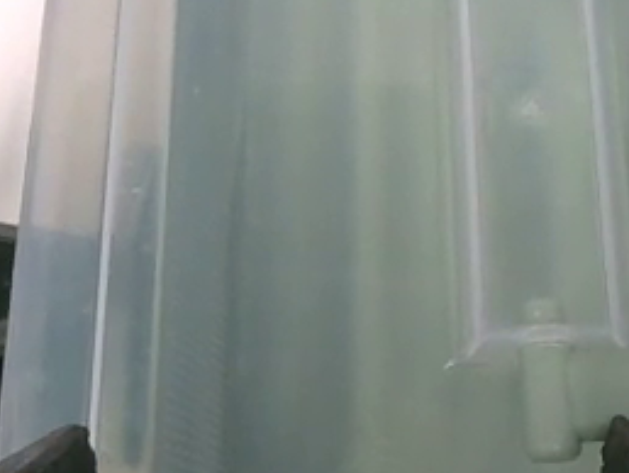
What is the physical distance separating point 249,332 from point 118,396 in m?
0.07

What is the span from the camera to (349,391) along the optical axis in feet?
0.79

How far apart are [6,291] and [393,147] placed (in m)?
0.10

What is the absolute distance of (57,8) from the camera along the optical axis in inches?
7.97

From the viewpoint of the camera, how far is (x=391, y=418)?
0.23 meters

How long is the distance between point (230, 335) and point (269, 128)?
0.190 ft

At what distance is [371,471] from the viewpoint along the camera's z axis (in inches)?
9.15

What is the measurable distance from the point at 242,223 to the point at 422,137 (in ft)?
0.17

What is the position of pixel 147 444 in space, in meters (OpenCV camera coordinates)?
(-0.032, 0.041, 0.186)

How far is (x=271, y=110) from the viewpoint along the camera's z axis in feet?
0.86

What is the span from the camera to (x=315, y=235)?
0.25 meters

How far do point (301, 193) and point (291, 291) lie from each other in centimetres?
2.6

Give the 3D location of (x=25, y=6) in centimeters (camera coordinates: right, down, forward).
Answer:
(-13.1, -10.4, 45.3)

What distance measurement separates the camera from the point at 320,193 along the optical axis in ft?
0.83

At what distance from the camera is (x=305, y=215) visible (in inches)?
9.96

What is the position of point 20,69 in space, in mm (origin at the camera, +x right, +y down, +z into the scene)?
(-130, -74, 441)

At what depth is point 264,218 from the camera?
253 mm
